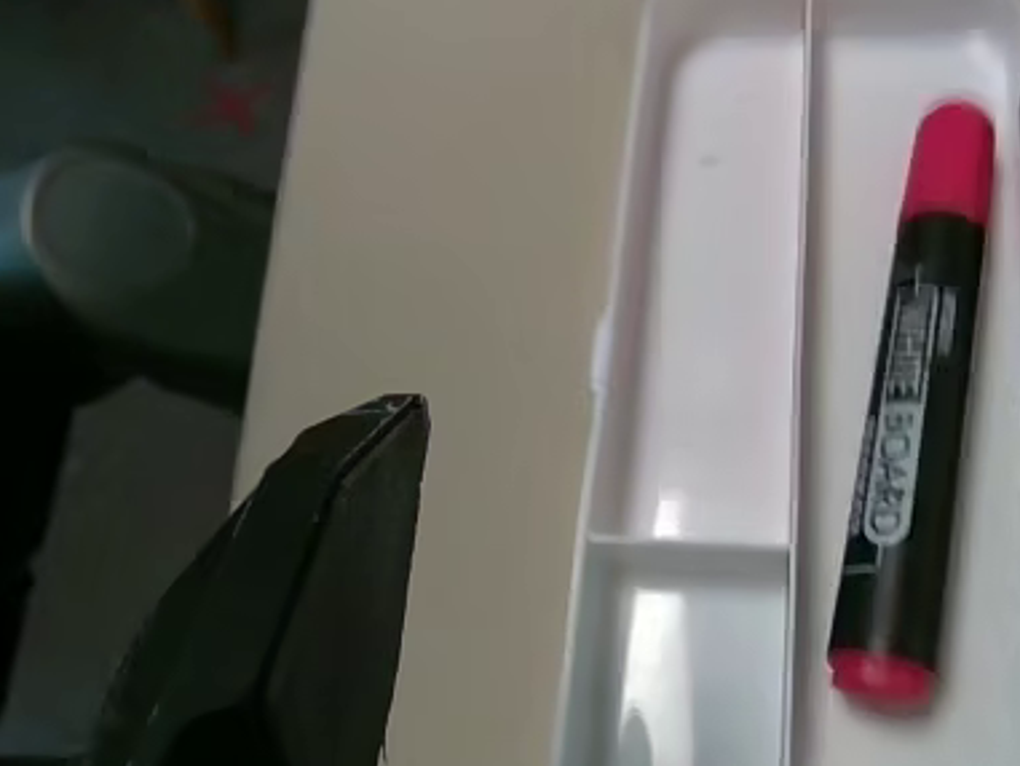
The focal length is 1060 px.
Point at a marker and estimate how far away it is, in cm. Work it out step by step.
Position in the image: (884, 641)
Edge pixels: (871, 400), (964, 411)
Span in the image = √((964 − 871)² + (411 − 400)²) = 94 px
Physical span ≈ 1.6 cm
Distance from the camera = focal length × physical span ÷ span in the image = 1060 × 1.6 ÷ 94 = 18.0 cm
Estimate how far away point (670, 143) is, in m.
0.24
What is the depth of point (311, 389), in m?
0.23
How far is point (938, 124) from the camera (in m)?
0.21
